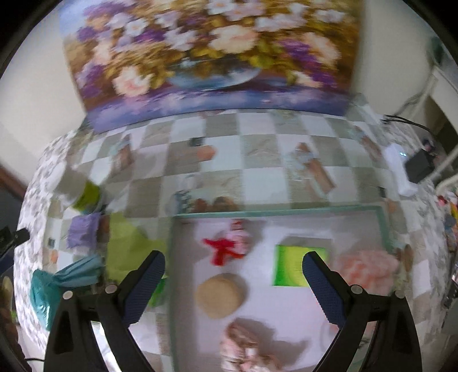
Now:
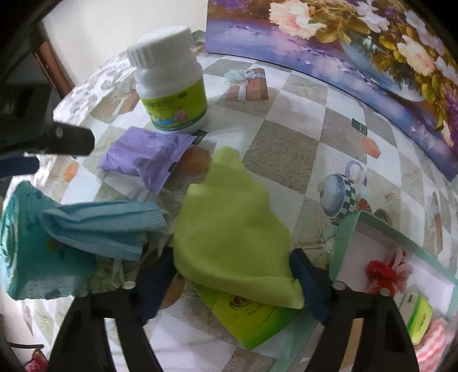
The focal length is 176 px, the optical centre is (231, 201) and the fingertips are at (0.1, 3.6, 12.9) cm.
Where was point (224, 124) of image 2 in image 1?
[114, 194]
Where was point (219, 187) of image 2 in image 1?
[117, 234]
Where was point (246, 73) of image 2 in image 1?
[119, 146]
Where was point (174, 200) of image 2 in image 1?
[105, 248]
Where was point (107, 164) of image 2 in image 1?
[71, 244]
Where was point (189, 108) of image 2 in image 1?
[90, 200]
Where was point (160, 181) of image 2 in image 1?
[94, 242]
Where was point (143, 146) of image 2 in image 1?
[82, 227]
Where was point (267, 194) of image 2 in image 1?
[139, 228]
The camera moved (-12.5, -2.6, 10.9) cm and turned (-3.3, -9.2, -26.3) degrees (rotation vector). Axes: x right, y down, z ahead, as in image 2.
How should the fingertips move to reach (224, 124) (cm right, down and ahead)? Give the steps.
In image 1: (114, 194)
Lens distortion: too large to triangulate
Depth ~ 16.9 cm
Right of the camera ~ -0.8 cm
Down from the camera ~ -8.0 cm
Offset = (right, down, depth) - fingertips = (-0.8, -8.0, 16.9) - (0.1, 3.6, 12.9) = (-0.9, -11.6, 4.0) cm
Would the fingertips close on that exact spot? no
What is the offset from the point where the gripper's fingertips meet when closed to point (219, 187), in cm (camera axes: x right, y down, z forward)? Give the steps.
In image 1: (117, 234)
Lens distortion: too large to triangulate
Depth ~ 12.9 cm
Right of the camera = (x - centre x) * depth / focal length = (219 - 231) * 12.9 / 176 = -0.9 cm
Down from the camera = (y - centre y) * depth / focal length = (187 - 201) * 12.9 / 176 = -1.0 cm
Offset = (right, down, depth) - fingertips = (-0.9, -1.0, 12.9) - (0.1, 3.6, 12.9) = (-1.0, -4.6, 0.0) cm
Would the fingertips close on that exact spot? no
